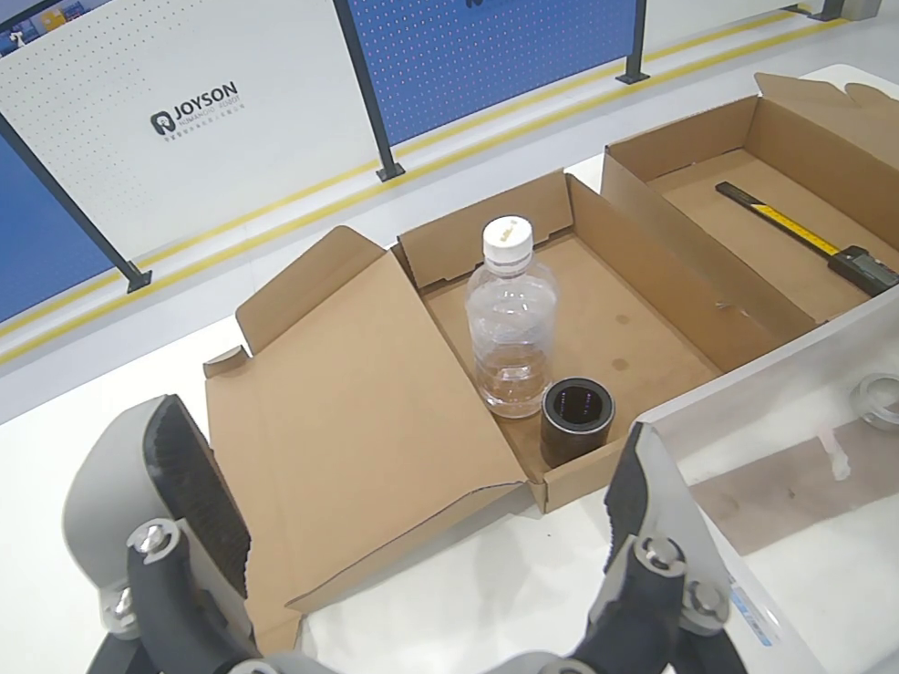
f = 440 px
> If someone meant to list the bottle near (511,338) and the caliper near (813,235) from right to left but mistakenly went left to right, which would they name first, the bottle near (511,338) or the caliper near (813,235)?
The bottle
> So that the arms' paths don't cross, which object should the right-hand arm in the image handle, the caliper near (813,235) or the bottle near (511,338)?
The caliper
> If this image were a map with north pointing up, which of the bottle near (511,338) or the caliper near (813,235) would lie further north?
The caliper
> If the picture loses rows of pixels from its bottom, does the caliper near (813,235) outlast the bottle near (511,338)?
Yes
